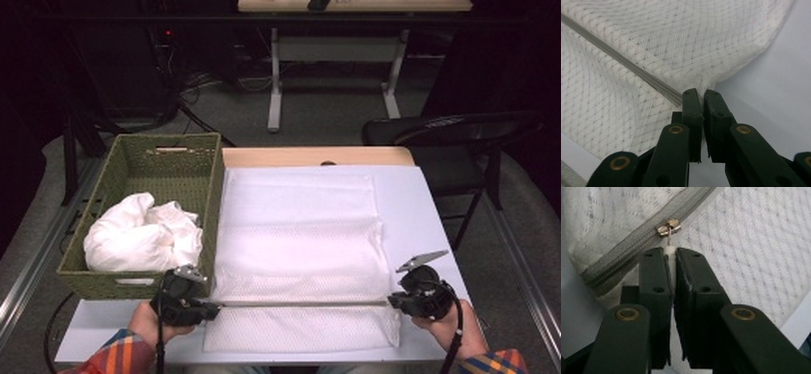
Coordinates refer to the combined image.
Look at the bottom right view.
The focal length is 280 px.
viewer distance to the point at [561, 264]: 12.2 centimeters
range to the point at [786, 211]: 16.6 centimeters
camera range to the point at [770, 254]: 15.9 centimeters
